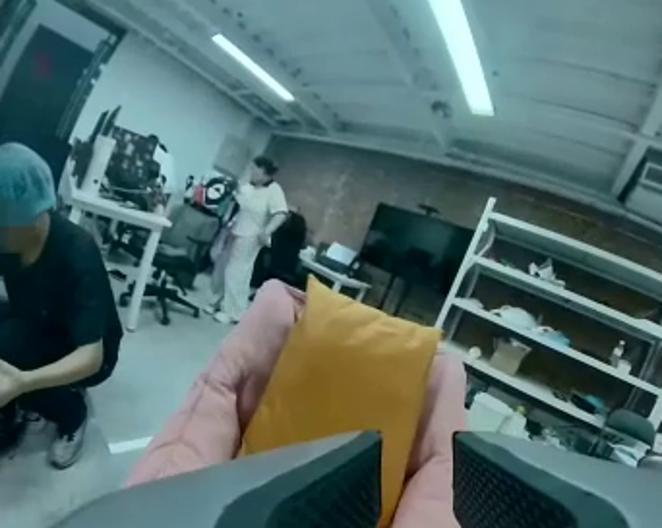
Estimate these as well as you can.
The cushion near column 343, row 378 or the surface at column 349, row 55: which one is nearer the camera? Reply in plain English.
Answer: Pretty sure it's the cushion near column 343, row 378.
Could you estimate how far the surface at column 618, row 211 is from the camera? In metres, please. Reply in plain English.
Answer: 1.95 meters from the camera.
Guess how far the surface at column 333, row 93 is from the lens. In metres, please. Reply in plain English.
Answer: The depth is 3.74 meters.
